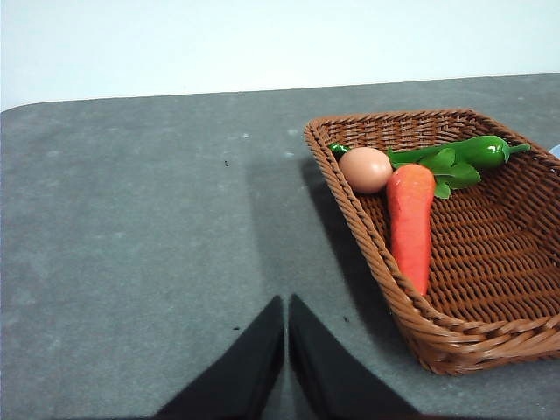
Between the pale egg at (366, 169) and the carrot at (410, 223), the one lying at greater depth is the pale egg.
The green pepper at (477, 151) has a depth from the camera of 36 cm.
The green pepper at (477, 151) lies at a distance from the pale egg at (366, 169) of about 10 cm.
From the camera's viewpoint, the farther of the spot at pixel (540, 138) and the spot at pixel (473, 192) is the spot at pixel (540, 138).
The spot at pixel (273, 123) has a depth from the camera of 58 cm.
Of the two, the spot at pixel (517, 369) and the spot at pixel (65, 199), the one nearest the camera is the spot at pixel (517, 369).
